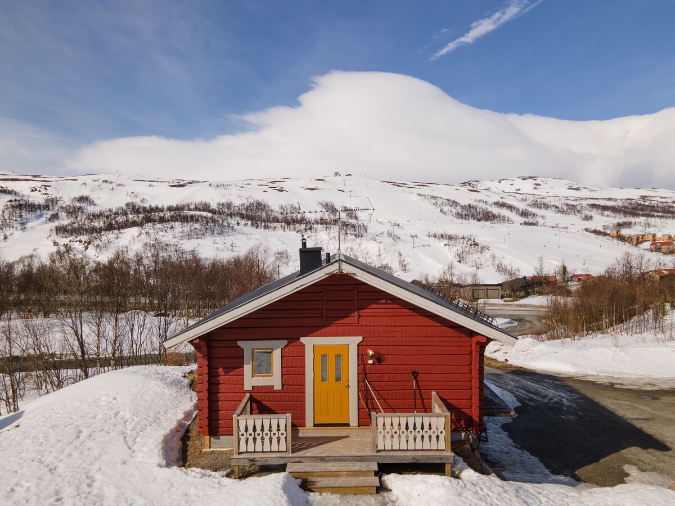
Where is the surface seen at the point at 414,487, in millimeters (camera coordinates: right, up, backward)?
(1764, -5395, -8250)

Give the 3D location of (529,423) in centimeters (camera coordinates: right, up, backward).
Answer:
(727, -646, -1359)

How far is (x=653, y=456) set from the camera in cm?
1084

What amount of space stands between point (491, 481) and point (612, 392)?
1310cm

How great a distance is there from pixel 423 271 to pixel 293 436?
64.5 meters

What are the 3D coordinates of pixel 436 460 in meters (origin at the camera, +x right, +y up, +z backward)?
(2.37, -4.99, -8.62)

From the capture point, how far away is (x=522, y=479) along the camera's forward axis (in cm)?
959

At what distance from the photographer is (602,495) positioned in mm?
8234

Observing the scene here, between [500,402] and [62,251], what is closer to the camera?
[500,402]

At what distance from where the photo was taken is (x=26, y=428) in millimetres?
11578

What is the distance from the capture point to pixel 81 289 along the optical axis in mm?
25859

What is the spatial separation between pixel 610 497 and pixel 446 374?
4262mm

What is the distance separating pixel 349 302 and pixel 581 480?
781 cm

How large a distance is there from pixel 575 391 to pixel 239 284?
125 feet

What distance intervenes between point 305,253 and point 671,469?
12.3m

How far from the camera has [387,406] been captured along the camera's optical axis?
34.0 feet

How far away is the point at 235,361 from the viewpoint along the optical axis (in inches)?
404

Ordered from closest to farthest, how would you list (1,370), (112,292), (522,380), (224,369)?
(224,369)
(522,380)
(1,370)
(112,292)

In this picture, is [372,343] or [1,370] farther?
[1,370]

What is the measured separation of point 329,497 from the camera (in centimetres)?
827

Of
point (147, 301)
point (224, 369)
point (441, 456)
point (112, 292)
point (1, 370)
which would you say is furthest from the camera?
point (147, 301)

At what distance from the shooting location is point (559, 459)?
10.8m

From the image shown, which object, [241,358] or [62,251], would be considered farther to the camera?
[62,251]
